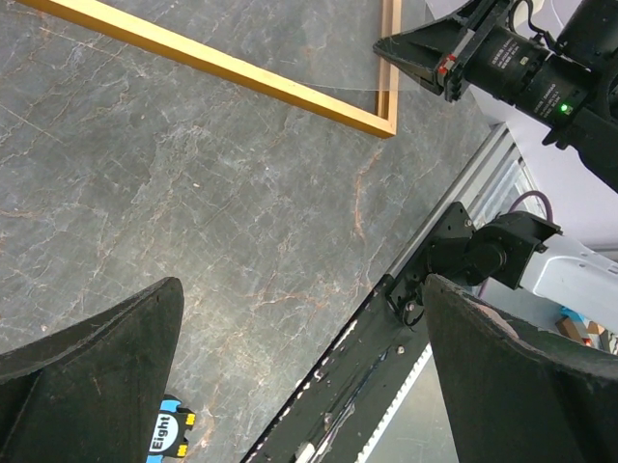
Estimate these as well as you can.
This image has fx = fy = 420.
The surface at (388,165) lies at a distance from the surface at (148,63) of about 306mm.
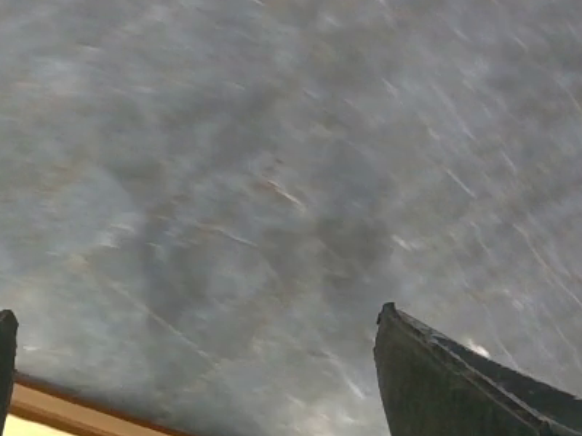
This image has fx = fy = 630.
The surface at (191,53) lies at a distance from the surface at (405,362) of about 129mm.
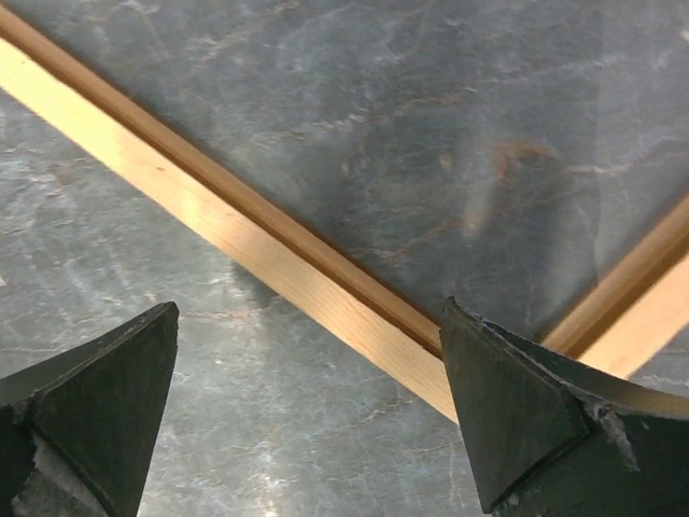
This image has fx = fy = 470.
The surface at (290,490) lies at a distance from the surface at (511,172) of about 154mm.
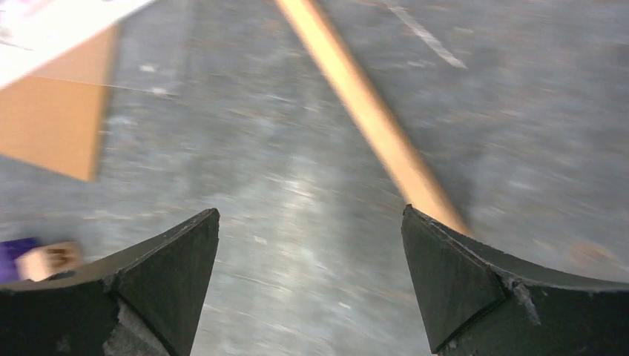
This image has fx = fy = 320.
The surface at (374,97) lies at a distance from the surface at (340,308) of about 151mm.
